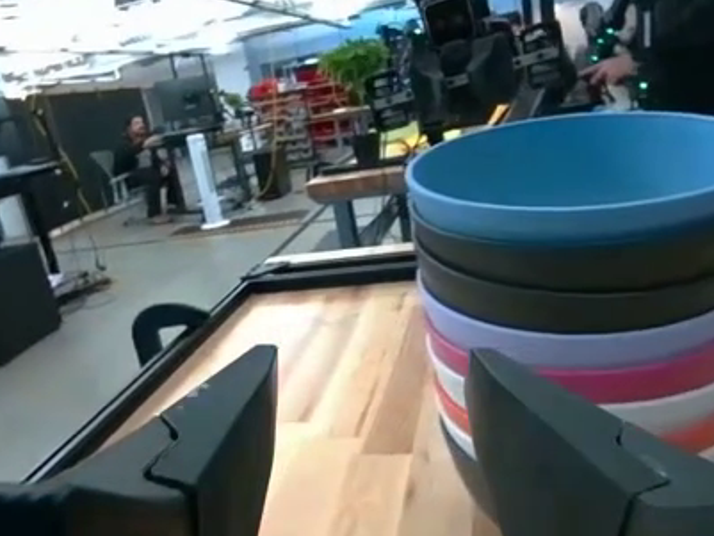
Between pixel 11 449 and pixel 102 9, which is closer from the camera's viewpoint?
pixel 11 449

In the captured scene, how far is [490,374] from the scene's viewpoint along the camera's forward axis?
95 millimetres

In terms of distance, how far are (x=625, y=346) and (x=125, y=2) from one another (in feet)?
19.736

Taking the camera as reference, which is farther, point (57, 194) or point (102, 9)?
point (102, 9)

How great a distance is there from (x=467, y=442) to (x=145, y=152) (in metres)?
5.563

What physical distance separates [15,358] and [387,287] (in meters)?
3.145

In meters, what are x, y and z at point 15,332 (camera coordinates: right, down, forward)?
(-1.959, 0.368, 3.190)

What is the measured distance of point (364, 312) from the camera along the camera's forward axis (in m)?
0.699

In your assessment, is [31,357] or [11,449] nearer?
[11,449]

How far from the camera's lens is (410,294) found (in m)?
0.726

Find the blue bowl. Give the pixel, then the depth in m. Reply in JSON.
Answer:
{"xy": [590, 175], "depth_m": 0.322}

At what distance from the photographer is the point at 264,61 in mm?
5505

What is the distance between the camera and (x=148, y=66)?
17.877 ft

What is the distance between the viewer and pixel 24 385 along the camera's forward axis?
2802 millimetres

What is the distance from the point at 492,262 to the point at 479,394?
0.419 ft

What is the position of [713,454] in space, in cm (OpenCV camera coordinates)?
(13.8, 7.3, 22.7)

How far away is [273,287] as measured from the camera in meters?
0.832

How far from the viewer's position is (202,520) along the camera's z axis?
2.33 inches
